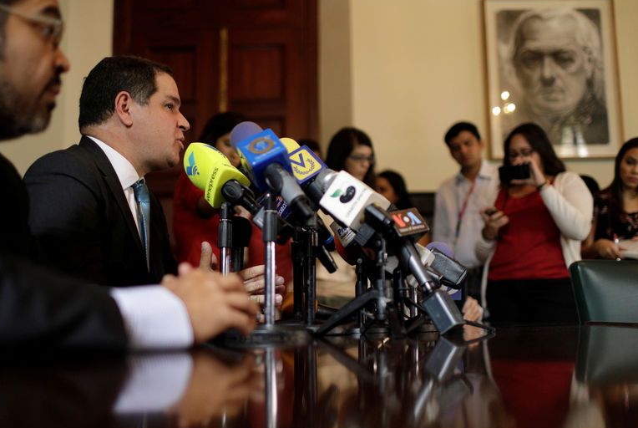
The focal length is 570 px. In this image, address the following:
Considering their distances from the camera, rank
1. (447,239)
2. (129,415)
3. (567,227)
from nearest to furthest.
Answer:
(129,415)
(567,227)
(447,239)

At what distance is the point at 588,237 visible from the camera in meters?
2.69

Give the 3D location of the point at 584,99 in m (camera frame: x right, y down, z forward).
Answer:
(1.87, -0.81, 4.02)

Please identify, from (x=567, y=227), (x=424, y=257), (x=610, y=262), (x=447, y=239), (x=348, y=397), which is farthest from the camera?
(x=447, y=239)

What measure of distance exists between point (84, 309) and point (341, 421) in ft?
1.13

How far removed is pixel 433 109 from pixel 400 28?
0.64 m

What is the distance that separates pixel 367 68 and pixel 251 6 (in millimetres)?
911

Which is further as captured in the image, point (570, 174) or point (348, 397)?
point (570, 174)

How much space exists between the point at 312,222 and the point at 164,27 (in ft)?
10.9

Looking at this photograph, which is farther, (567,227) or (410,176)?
(410,176)

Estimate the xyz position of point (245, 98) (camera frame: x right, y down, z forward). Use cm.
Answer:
(-49, -77, 381)

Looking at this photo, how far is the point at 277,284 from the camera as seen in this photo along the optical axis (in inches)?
53.2

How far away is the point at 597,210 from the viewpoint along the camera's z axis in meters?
2.79

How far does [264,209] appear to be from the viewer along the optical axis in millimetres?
1019

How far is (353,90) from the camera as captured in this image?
162 inches

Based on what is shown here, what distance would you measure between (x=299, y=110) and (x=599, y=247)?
206 cm

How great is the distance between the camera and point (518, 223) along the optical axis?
2.51 m

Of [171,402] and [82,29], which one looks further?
[82,29]

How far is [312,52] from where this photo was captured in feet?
12.6

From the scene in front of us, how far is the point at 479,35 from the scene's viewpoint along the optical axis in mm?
4127

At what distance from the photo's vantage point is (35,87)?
0.84m

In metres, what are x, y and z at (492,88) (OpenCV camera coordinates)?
(1.22, -0.89, 4.03)

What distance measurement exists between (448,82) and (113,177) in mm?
3204
